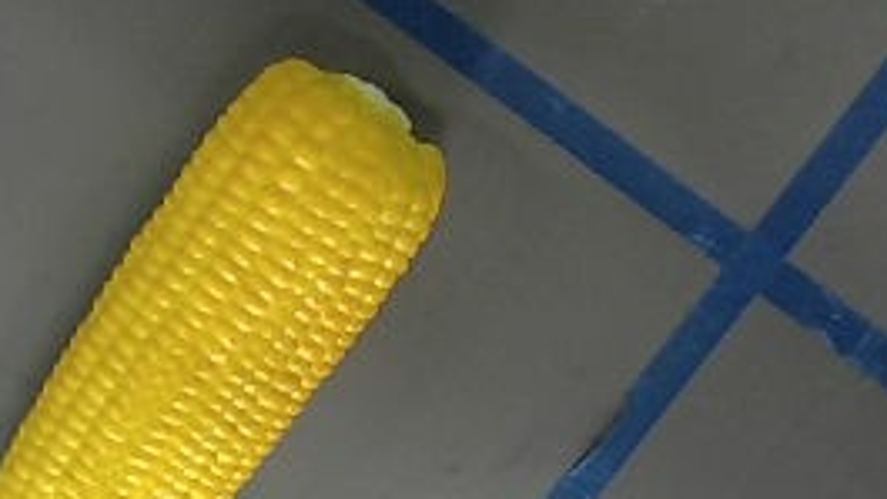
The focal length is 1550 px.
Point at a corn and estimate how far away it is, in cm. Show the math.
Position in the image: (302, 209)
Edges: (61, 362), (239, 486)
Apparent span = √((239 − 61)² + (486 − 362)²) = 217 px
Actual span ≈ 4.6 cm
Distance = focal length × actual span ÷ apparent span = 1550 × 4.6 ÷ 217 = 32.9 cm
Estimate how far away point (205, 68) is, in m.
0.352
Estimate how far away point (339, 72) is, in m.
0.326
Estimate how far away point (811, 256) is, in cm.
34.9
